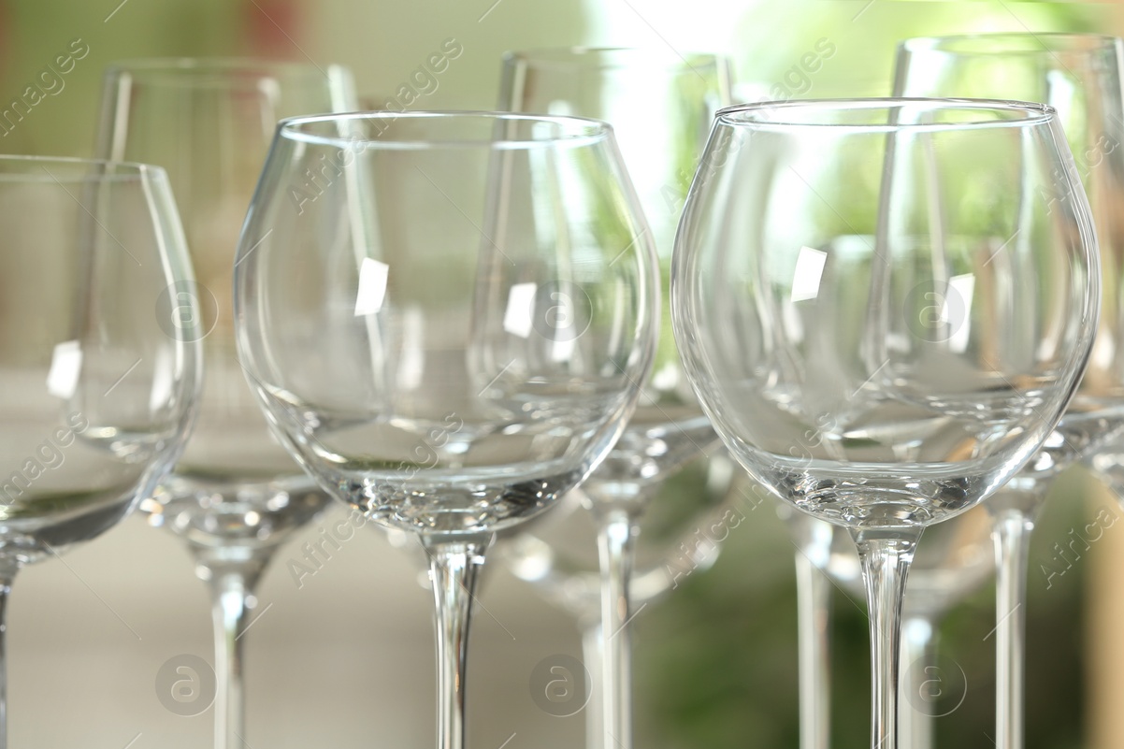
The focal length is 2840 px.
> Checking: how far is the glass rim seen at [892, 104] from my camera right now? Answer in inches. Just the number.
25.1
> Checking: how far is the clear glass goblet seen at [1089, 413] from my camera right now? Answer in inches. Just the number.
29.9
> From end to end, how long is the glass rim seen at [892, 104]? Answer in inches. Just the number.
3.0
